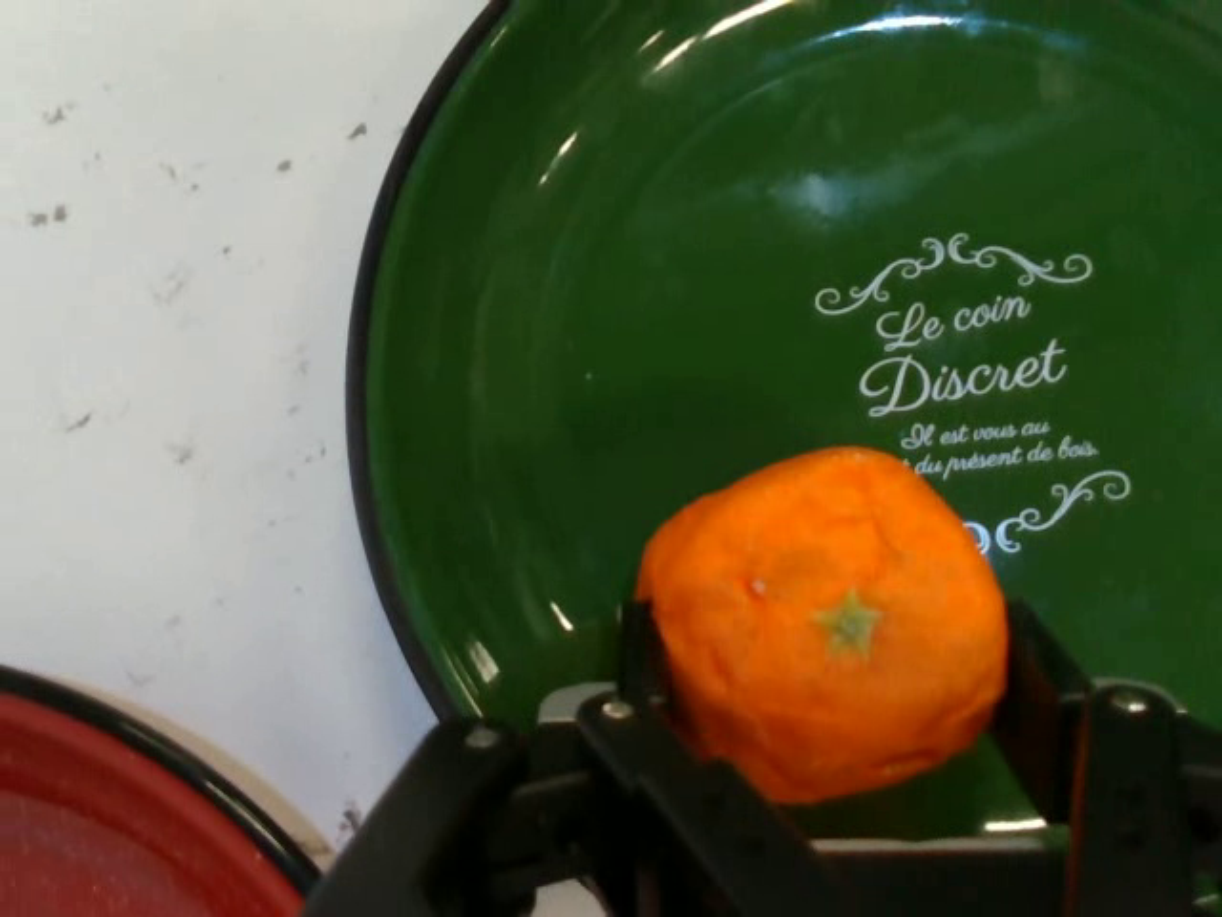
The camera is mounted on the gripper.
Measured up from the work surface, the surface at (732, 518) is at 0.047 metres.
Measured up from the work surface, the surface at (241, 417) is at 0.000 metres.
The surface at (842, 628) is 0.059 metres above the work surface.
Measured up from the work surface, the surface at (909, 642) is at 0.059 metres.
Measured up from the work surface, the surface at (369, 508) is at 0.030 metres.
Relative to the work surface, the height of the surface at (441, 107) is 0.031 metres.
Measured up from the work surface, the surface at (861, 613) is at 0.059 metres.
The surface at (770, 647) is 0.058 metres above the work surface.
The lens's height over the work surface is 0.231 metres.
